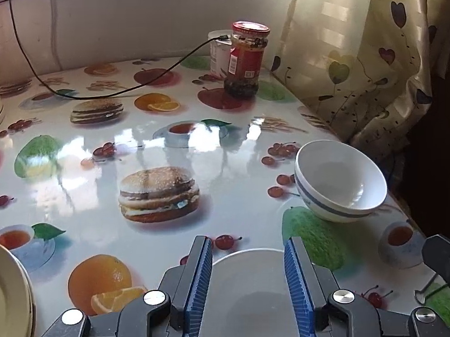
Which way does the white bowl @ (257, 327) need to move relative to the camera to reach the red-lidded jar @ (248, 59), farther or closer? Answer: farther
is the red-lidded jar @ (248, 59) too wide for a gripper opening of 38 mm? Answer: yes
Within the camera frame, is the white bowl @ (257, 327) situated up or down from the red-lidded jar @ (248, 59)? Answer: down
